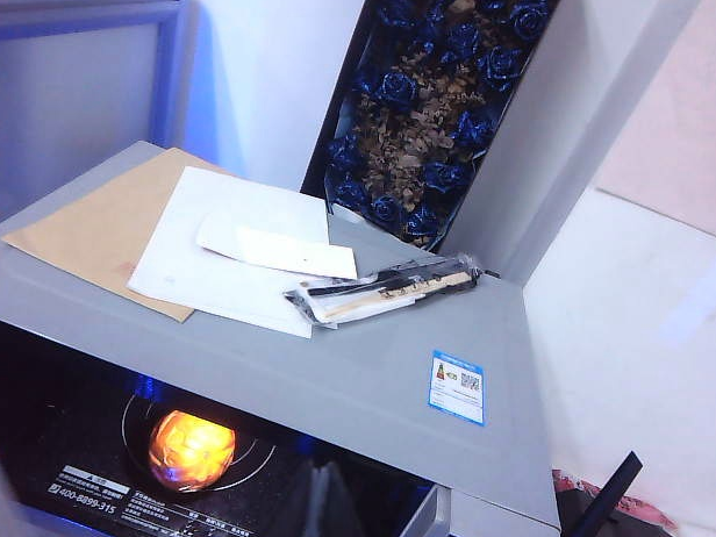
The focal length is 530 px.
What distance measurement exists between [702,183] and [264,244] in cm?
45.0

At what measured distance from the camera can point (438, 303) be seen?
502 mm

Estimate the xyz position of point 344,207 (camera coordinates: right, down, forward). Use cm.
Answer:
(-1.8, -8.2, 71.0)

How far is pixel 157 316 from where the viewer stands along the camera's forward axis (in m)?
0.379

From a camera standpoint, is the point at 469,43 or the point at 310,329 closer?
the point at 310,329

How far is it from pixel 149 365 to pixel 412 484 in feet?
0.608

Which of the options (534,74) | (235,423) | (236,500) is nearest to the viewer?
(235,423)

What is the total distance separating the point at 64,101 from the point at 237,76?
280mm

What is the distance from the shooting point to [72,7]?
1.910 ft

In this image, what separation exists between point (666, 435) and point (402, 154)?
502mm

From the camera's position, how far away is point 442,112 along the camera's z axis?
0.676 metres

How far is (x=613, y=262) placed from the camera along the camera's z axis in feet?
1.985

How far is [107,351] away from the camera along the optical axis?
0.343 meters

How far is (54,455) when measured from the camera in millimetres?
506

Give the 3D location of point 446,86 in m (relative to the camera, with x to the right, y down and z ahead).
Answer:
(0.113, -0.231, 0.669)

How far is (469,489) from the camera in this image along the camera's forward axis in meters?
0.344

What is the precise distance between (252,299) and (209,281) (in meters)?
0.037

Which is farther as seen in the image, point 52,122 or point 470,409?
point 52,122

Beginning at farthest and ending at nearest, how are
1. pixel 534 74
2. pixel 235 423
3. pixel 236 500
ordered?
pixel 534 74, pixel 236 500, pixel 235 423

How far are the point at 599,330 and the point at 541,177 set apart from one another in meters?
0.248

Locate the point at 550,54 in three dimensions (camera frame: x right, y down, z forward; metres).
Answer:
(0.257, -0.286, 0.704)

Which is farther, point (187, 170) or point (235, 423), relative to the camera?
point (187, 170)

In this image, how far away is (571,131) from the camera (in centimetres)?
73.6
